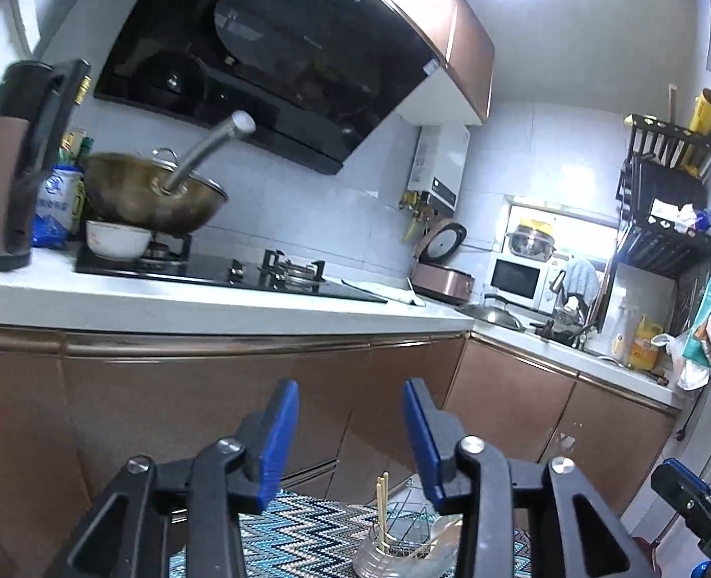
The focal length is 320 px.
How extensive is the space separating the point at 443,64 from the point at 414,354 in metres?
0.97

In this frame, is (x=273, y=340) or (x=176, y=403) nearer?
(x=176, y=403)

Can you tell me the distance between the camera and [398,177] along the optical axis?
1.47 metres

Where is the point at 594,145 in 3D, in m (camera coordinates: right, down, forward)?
(1.334, -0.824, 1.239)

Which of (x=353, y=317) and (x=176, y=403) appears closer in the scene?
(x=176, y=403)

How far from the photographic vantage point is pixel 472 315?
3.739 ft

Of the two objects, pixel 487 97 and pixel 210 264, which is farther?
pixel 487 97

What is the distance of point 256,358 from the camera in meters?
0.45

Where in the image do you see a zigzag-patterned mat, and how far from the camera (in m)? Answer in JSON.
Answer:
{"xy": [304, 547], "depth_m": 0.356}

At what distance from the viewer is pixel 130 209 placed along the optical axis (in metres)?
0.41

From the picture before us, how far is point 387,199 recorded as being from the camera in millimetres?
1449

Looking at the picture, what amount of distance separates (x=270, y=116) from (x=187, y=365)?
0.76 metres

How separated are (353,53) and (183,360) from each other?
0.85 metres

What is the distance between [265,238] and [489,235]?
1.22m

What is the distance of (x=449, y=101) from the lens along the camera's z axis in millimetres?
1090

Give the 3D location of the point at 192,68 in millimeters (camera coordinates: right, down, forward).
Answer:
(-404, -559, 564)

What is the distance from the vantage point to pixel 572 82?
1.12 m

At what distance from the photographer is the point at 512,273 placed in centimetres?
149.8

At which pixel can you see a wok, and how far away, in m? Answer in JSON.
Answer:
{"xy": [151, 199], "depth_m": 0.414}

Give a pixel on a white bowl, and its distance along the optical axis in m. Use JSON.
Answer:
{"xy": [118, 240], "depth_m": 0.348}

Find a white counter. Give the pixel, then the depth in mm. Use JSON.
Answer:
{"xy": [151, 302], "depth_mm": 310}
